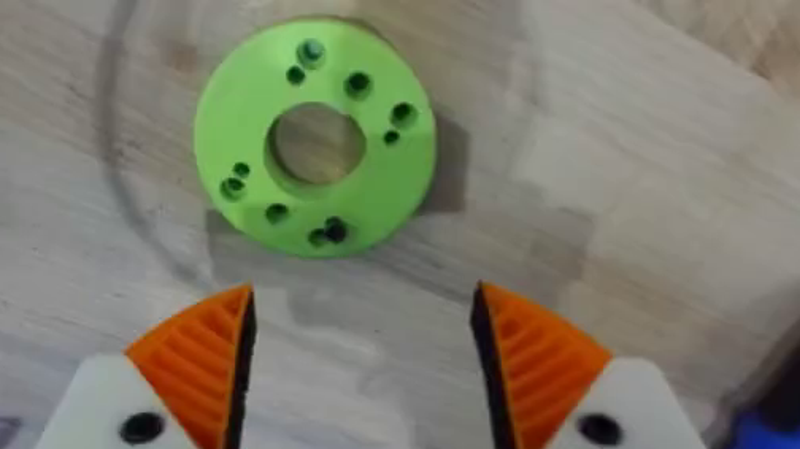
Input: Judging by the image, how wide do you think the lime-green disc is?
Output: around 8.7 centimeters
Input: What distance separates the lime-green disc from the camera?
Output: around 20.5 centimeters
